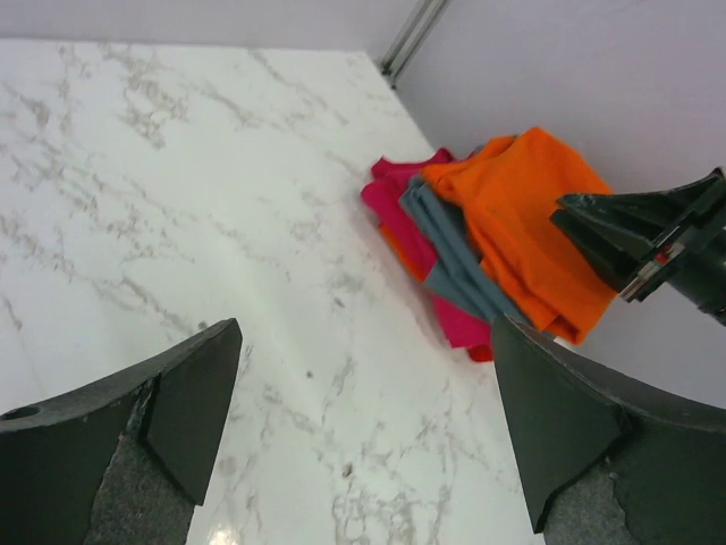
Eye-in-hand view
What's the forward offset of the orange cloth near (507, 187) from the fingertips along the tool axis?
About 0.264 m.

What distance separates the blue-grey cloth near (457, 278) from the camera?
About 0.426 m.

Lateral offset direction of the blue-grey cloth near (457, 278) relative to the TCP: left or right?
Right.

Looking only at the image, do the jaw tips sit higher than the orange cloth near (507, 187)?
No.

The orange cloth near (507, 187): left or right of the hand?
Right.

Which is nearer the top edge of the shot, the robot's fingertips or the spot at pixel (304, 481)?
The robot's fingertips.

